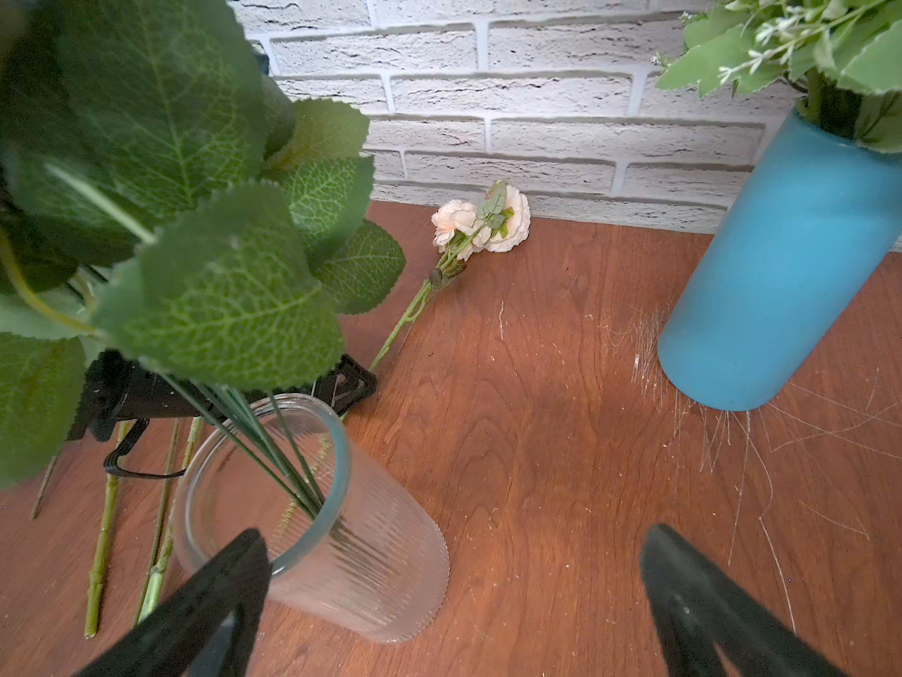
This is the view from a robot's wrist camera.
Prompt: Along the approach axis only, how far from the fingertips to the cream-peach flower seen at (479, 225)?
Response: 419 millimetres from the fingertips.

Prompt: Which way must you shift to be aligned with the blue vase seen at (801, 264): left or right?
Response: Right, no doubt.

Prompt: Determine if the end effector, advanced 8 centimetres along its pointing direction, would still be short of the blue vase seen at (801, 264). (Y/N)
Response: Y

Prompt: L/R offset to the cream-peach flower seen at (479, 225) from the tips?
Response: Roughly 38 millimetres to the right for the cream-peach flower seen at (479, 225).

